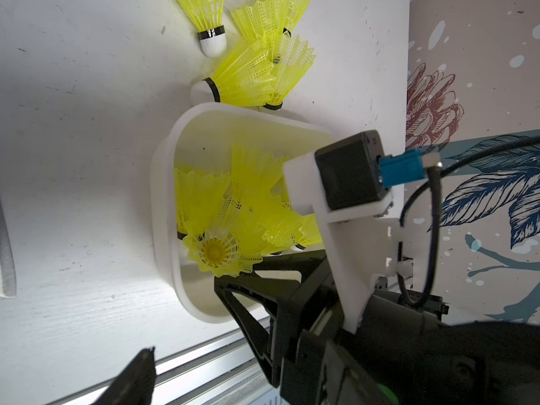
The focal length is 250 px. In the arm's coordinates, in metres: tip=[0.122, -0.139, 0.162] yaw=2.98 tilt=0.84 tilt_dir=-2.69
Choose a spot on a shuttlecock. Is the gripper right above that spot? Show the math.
Shuttlecock: at (213, 36)
Spot straight below the gripper: (121, 277)
Gap right in the image ≈ 0.075 m
Gap up in the image ≈ 0.205 m
Image right, in the arm's axes = (cos(yaw), sin(yaw)) = (cos(2.98), sin(2.98)) = (-0.987, 0.161)
Image up, in the arm's axes = (-sin(yaw), cos(yaw)) = (-0.161, -0.987)
Move = gap right × image right + gap up × image up = 0.075 × (-0.987, 0.161) + 0.205 × (-0.161, -0.987) = (-0.107, -0.190) m
Target = tip + move = (0.122, -0.139) + (-0.107, -0.190) = (0.015, -0.329) m
Length of the move = √((-0.107)² + (-0.190)²) = 0.218 m
Lined up (within 0.02 m)? 0.218 ≥ 0.02, so no
